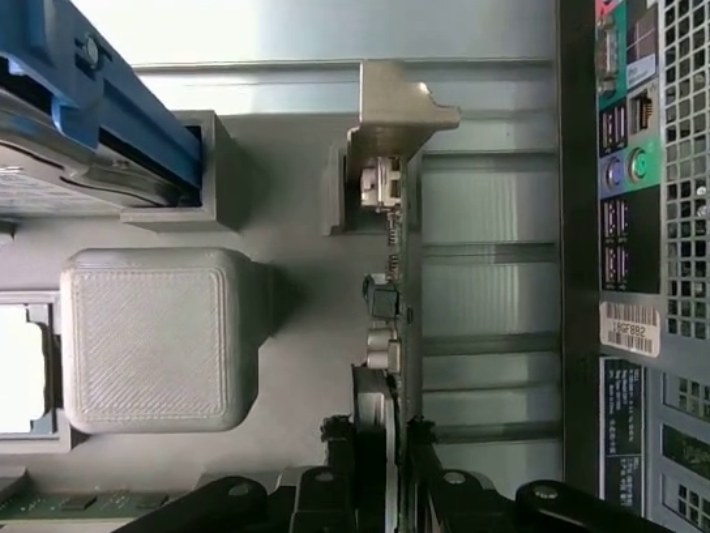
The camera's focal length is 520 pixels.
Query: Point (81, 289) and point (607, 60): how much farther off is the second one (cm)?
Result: The additional distance from the camera to point (607, 60), beyond point (81, 289), is 12.5 centimetres.
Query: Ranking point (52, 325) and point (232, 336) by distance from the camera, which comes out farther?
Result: Of point (52, 325) and point (232, 336), the more distant from the viewpoint is point (52, 325).
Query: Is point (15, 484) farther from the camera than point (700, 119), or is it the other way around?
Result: Given point (15, 484) and point (700, 119), the farther one from the lens is point (15, 484).
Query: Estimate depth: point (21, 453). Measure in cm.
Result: From the viewpoint of this photo, point (21, 453) is 20.8 centimetres away.
